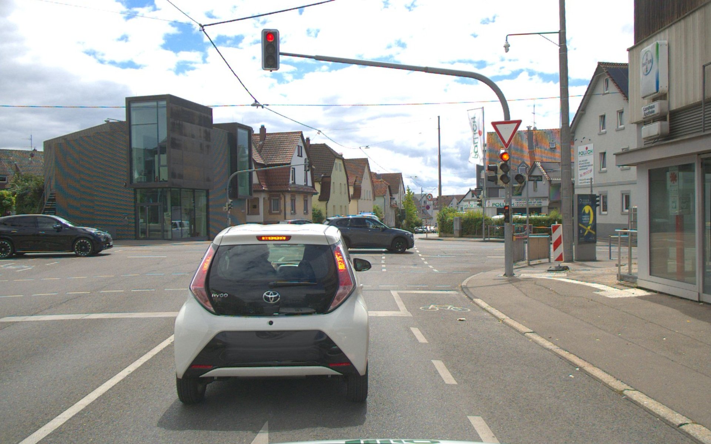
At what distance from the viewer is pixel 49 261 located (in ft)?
76.5

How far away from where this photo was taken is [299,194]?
65.3 metres

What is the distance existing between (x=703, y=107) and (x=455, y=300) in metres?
5.33

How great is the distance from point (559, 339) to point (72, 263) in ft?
64.5

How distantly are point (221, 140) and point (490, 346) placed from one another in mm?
44949

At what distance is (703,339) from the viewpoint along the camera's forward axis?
732cm

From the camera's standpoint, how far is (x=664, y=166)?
10978 millimetres

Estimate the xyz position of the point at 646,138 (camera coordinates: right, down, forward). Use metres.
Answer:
(5.17, -1.39, 10.83)

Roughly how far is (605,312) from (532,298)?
1.91m

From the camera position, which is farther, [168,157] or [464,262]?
[168,157]

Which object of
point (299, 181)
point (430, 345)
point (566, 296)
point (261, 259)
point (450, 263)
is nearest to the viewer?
point (261, 259)

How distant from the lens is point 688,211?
10.2 meters

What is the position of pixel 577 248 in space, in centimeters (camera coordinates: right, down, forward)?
(870, 114, 2410)

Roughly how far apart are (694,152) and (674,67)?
171 centimetres

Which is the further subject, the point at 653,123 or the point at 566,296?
the point at 566,296

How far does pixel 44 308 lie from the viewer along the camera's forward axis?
11108mm

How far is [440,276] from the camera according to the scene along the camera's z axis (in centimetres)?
1670

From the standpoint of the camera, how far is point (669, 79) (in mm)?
10250

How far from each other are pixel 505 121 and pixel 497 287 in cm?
505

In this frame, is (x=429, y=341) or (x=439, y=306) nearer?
(x=429, y=341)

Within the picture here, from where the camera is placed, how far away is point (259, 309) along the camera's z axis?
4783 mm

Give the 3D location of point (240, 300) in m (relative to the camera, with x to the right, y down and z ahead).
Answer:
(-0.97, 0.63, 4.77)

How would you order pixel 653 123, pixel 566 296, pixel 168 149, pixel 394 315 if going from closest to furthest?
pixel 394 315, pixel 653 123, pixel 566 296, pixel 168 149
